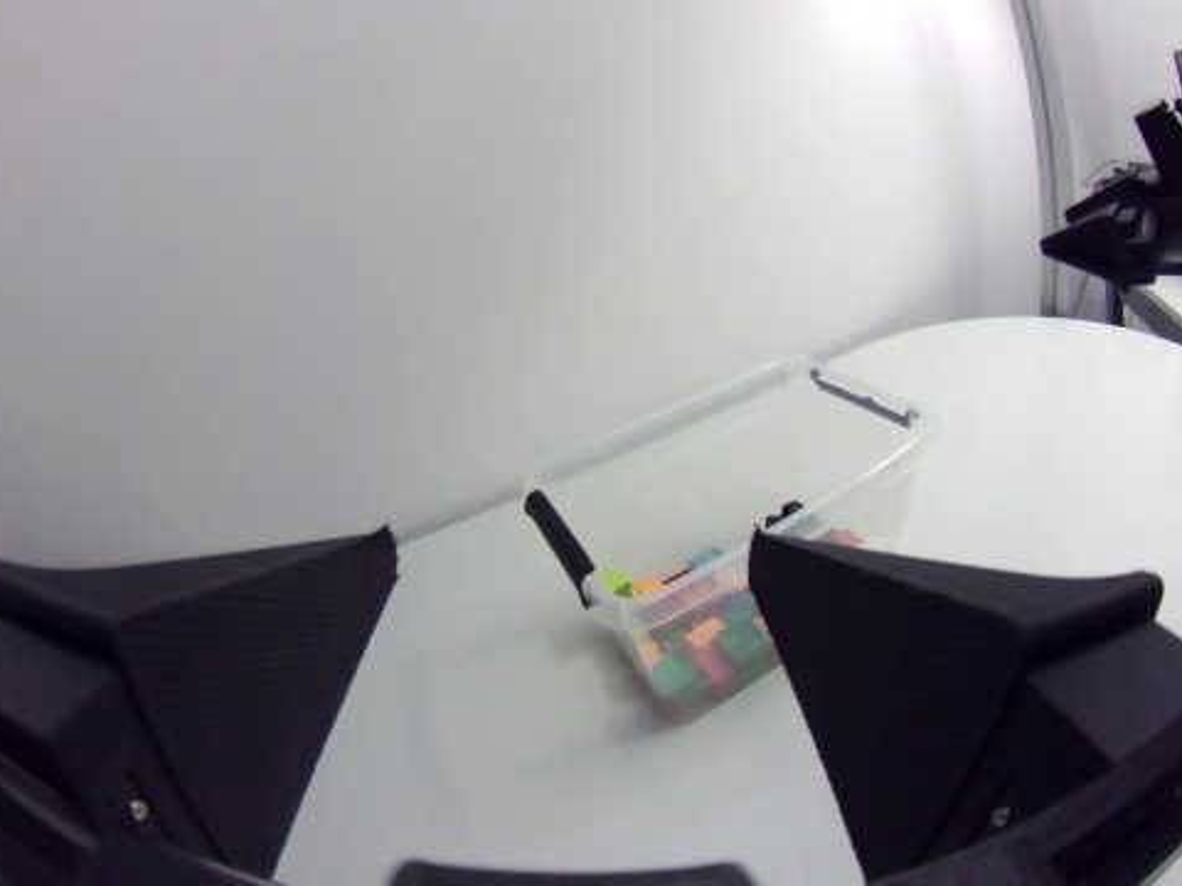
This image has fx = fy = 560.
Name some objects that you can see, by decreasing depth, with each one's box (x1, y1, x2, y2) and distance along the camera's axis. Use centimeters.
1. clear plastic storage box: [527, 359, 931, 716]; 48.4 cm
2. colorful toy block: [717, 620, 773, 677]; 35.9 cm
3. colorful toy block: [692, 645, 736, 689]; 34.7 cm
4. colorful toy block: [650, 652, 707, 701]; 34.5 cm
5. colorful toy block: [719, 591, 758, 623]; 33.0 cm

